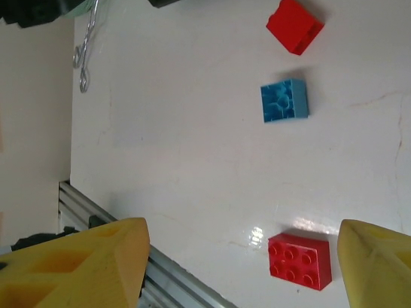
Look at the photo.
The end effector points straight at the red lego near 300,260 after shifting 2 inches right and 5 inches down.
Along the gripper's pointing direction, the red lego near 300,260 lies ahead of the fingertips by 4 inches.
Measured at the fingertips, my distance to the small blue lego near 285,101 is 7 inches.
